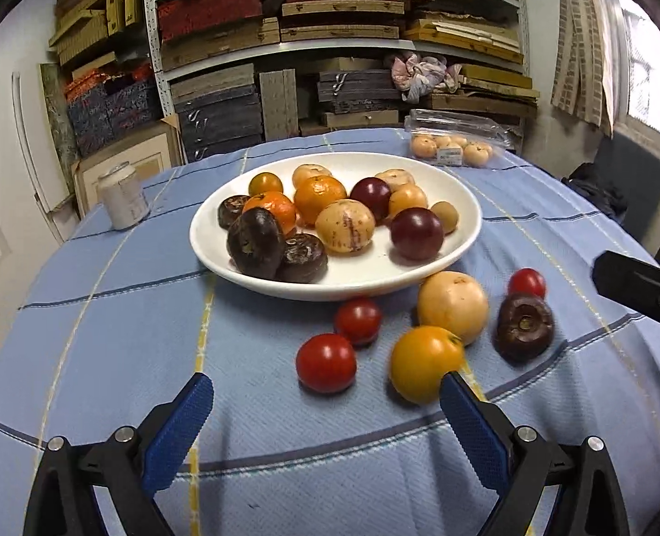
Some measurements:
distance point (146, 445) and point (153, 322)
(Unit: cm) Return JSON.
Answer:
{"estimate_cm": 15.8}
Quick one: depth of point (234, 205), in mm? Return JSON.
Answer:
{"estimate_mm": 253}
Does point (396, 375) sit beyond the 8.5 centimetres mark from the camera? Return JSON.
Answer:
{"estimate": true}
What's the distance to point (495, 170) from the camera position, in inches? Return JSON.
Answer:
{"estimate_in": 15.4}
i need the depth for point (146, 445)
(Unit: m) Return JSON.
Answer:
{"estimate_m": 0.056}
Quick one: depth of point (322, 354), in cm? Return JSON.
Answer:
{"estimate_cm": 13.2}
